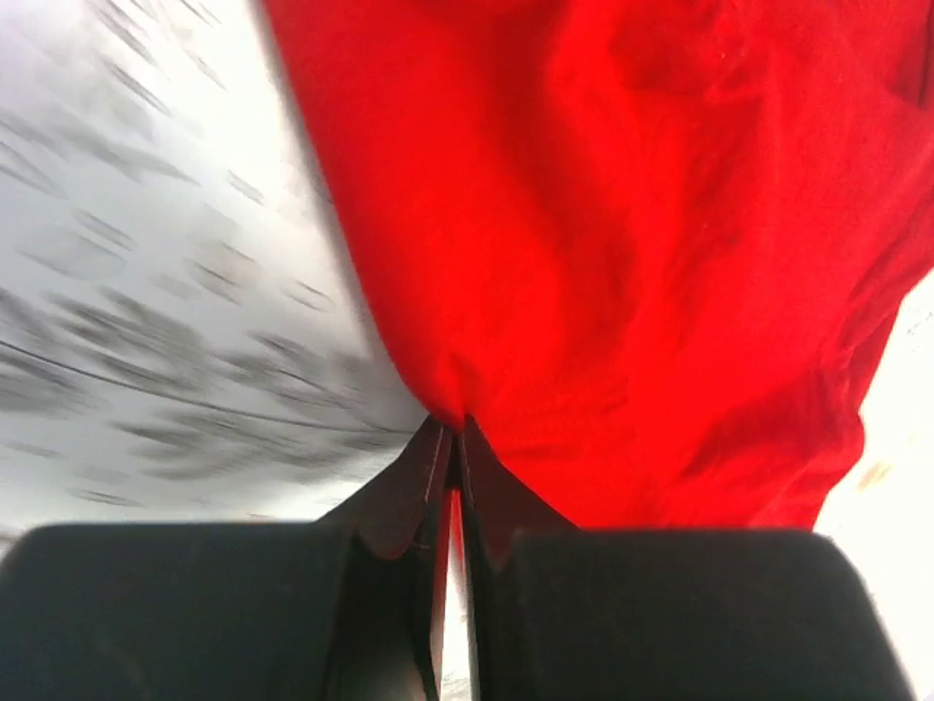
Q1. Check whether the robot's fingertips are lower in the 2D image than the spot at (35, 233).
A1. Yes.

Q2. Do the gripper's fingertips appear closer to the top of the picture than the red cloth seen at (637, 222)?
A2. No.

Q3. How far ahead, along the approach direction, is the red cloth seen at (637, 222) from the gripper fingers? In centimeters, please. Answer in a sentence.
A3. Only counting the approach direction, the red cloth is forward of the fingertip plane by 3.4 centimetres.

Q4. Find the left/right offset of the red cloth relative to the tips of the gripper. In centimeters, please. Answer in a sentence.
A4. The lateral move that lines the hand up with the red cloth is 4.6 centimetres right.

